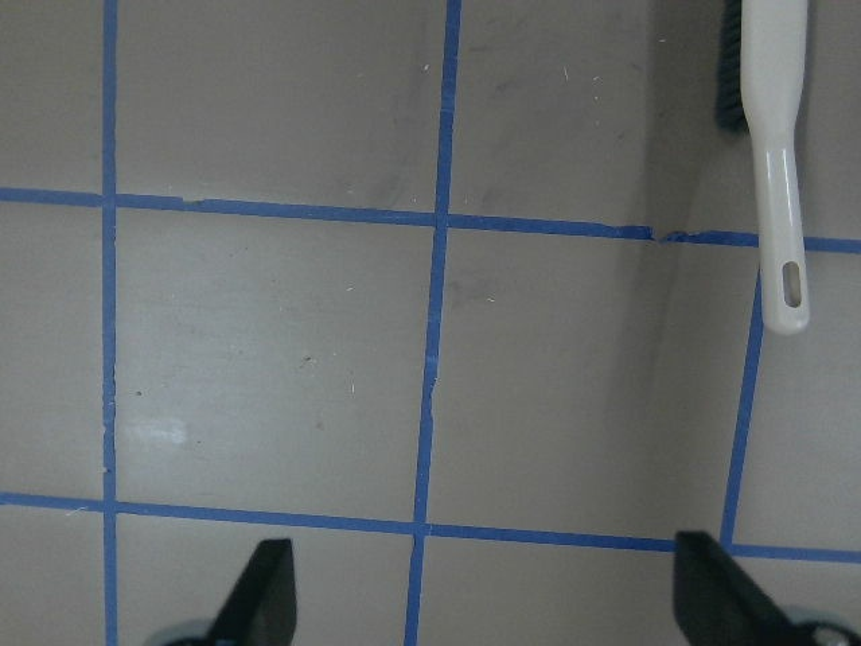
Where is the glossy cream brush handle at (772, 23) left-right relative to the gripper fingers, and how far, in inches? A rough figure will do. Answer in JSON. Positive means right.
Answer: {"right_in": 8}
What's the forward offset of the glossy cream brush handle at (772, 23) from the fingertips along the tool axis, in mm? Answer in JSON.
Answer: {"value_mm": 241}
